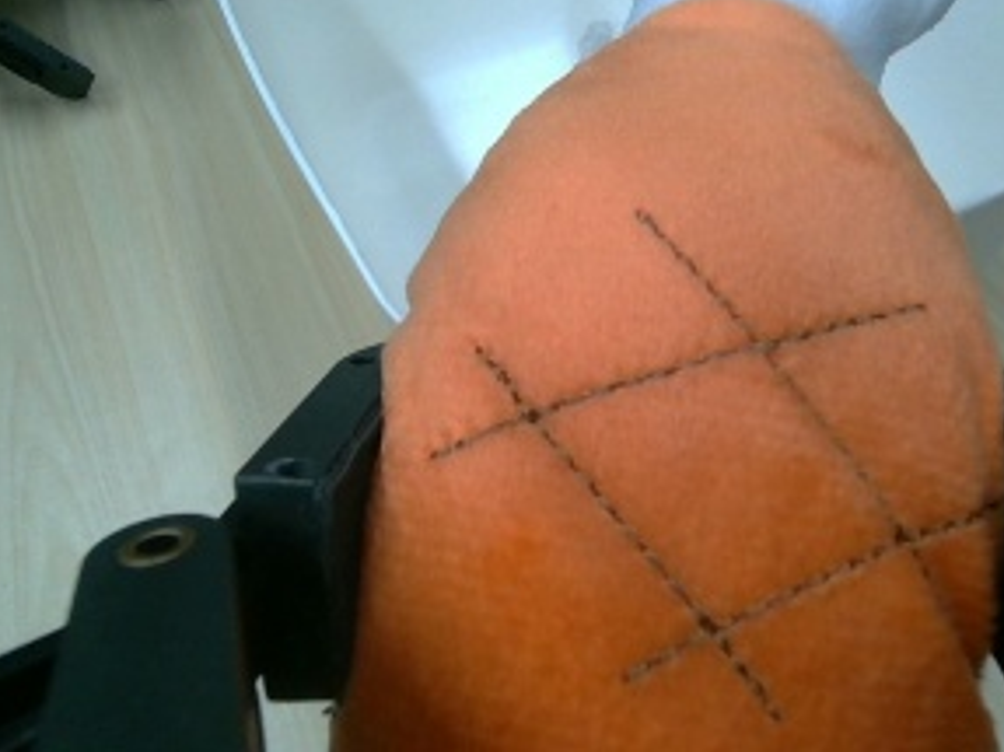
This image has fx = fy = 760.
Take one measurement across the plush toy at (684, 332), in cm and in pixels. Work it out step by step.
True size ≈ 6.0 cm
Opposite edges: (397, 332), (988, 332)
Size in the image = 988 − 397 = 591 px
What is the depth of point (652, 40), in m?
0.088
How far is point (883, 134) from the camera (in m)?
0.082
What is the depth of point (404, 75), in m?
0.370
